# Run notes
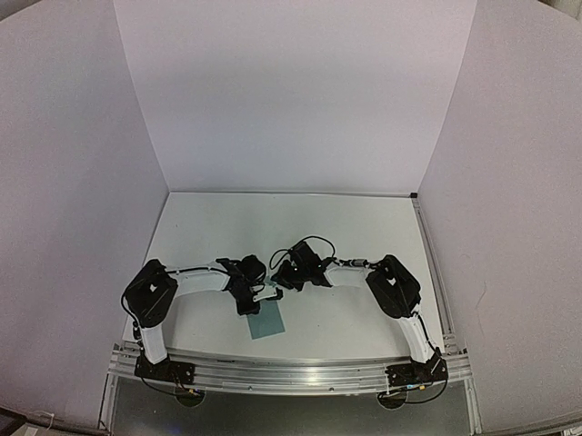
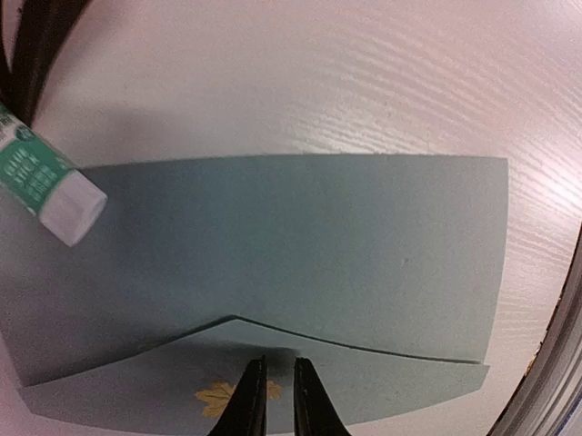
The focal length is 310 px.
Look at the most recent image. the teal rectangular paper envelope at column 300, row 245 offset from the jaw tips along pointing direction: 2.5 cm
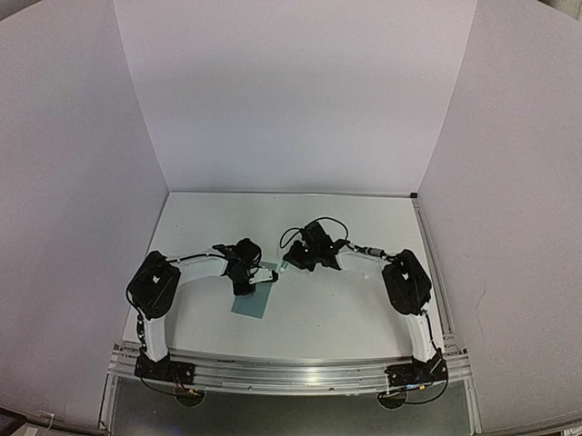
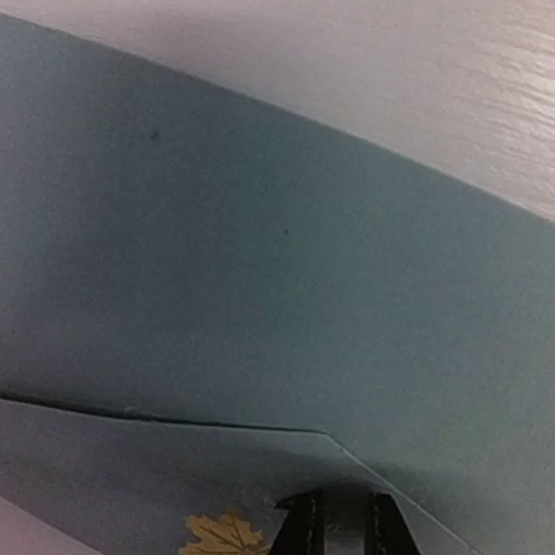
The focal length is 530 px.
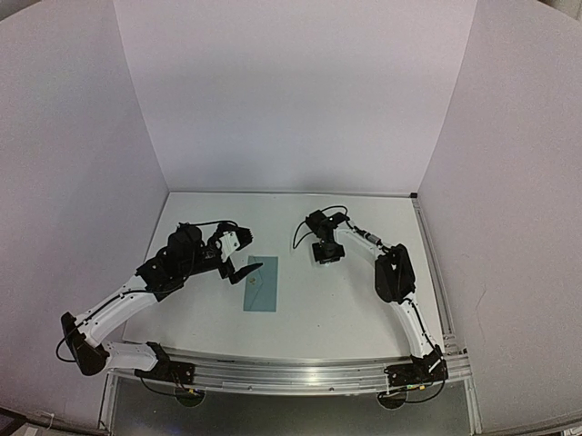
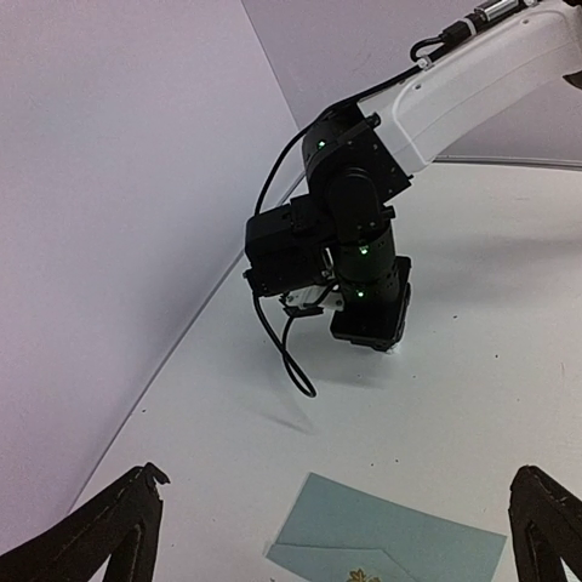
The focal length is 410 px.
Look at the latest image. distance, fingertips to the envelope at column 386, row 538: 32.7 cm
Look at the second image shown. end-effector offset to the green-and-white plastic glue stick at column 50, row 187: Left by 6.7 cm, up by 6.3 cm, forward by 0.6 cm
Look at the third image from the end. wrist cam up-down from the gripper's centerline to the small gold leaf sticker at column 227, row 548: Down by 1.4 cm
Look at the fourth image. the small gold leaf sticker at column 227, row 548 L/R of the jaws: Left
